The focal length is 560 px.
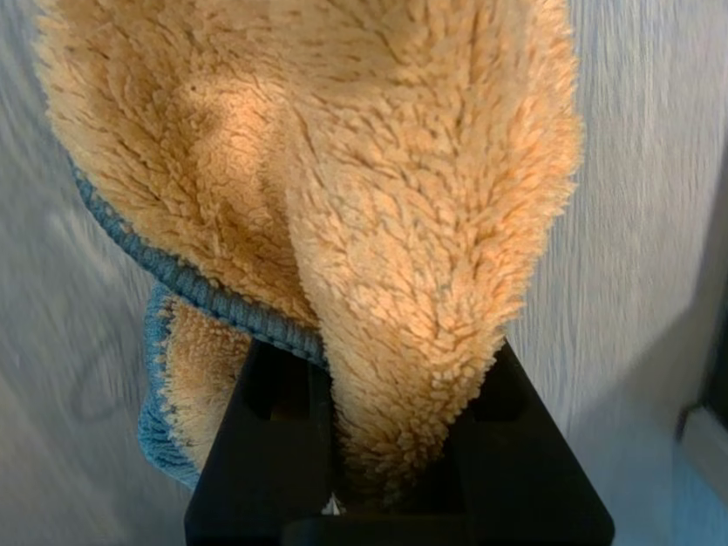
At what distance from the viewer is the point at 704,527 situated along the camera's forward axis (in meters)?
0.661

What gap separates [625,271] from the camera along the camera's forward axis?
1.389ft

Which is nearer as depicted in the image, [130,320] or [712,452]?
[130,320]

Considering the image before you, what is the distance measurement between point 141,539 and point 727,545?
66.9 centimetres

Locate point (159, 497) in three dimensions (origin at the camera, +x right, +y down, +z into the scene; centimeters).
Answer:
(-16.1, 17.5, 42.7)

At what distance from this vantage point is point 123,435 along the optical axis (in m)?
0.386

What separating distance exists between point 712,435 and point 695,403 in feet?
0.120

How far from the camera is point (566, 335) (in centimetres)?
44.3

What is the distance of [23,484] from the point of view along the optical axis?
38.8 cm

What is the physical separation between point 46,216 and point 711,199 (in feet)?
1.414

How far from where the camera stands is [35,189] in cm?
28.6

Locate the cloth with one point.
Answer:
[319,169]

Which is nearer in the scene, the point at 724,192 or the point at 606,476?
the point at 724,192

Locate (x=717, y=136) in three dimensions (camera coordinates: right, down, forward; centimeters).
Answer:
(22.9, -8.9, 37.9)

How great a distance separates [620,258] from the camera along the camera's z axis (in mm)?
415

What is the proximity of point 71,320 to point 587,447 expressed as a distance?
45.1cm

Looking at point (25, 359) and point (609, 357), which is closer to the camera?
point (25, 359)

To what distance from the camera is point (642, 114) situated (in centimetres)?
35.9
